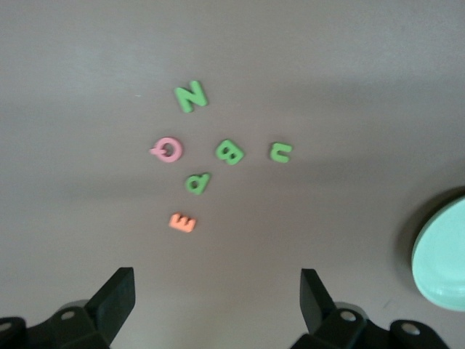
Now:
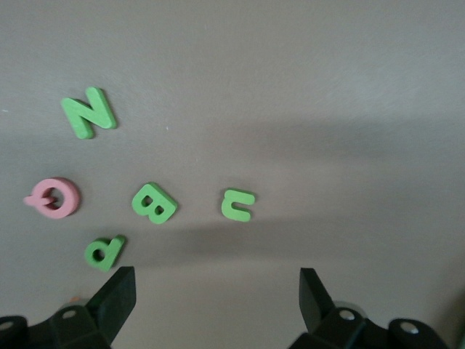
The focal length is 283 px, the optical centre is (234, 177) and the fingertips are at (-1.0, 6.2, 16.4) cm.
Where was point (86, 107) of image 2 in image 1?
[189, 93]
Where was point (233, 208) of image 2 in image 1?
[278, 154]
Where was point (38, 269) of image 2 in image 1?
[156, 194]
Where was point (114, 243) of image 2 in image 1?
[204, 177]
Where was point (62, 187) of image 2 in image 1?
[173, 143]
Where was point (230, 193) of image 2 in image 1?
[276, 145]
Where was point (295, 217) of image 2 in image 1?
[316, 160]
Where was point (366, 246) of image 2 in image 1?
[360, 178]
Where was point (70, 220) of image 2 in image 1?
[177, 163]
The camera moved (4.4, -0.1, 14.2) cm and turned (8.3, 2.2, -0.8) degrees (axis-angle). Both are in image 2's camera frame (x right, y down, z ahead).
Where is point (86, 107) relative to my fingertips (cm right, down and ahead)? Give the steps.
Same point in image 1: (189, 93)
Lens distortion: small
Corrected for the turn = (189, 93) rotated by (-8.3, -2.2, 0.8) degrees = (180, 135)
Shift in x = 180 - 86 = 94 px
Pixels from centre = 180 - 234 = -54 px
Depth = (focal length * move right - pixels from centre * move ahead) / shift = (283 * 4.4 - (-54) * 14.2) / 94 = (1245.2 - (-766.8)) / 94 = 2012 / 94 = 21.4 cm
Right of the camera ≈ -11.3 cm
Down from the camera ≈ -5.4 cm
Offset = (right, down, depth) - fingertips = (-11.3, -5.4, 21.4) - (-1.0, 6.2, 16.4) = (-10.3, -11.6, 5.0) cm
Would closing now pinch that exact spot? no
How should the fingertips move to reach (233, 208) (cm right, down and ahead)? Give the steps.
Same point in image 1: (278, 154)
Lens distortion: small
Corrected for the turn = (278, 154) rotated by (-8.3, -2.2, 0.8) degrees = (267, 196)
Shift in x = 267 - 233 = 34 px
Pixels from centre = 267 - 234 = 33 px
Depth = (focal length * move right - pixels from centre * move ahead) / shift = (283 * 4.4 - 33 * 14.2) / 34 = (1245.2 - 468.6) / 34 = 776.6 / 34 = 22.8 cm
Right of the camera = (x - centre x) * depth / focal length = (233 - 234) * 22.8 / 283 = -0.1 cm
Down from the camera = (y - centre y) * depth / focal length = (208 - 177) * 22.8 / 283 = 2.5 cm
Offset = (right, down, depth) - fingertips = (-0.1, 2.5, 22.8) - (-1.0, 6.2, 16.4) = (0.9, -3.7, 6.4) cm
Would closing now pinch that exact spot? no
